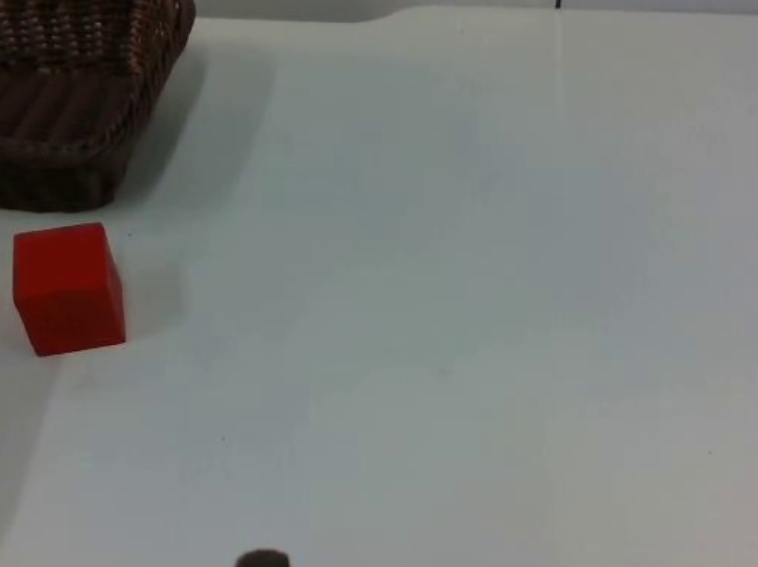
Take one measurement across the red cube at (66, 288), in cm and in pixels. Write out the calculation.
Actual span ≈ 6.6 cm
Endpoints: (58, 229), (75, 349)
Span in the image = √((75 - 58)² + (349 - 229)²) = 121 px
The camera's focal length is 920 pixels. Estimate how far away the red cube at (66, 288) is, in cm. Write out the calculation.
Distance = focal length × actual span / span in the image = 920 × 6.6 / 121 = 50.2 cm
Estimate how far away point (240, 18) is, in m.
0.754
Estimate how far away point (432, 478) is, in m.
0.445
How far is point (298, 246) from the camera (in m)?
0.557
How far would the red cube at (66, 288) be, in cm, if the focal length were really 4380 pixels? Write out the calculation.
Distance = focal length × actual span / span in the image = 4380 × 6.6 / 121 = 238.9 cm
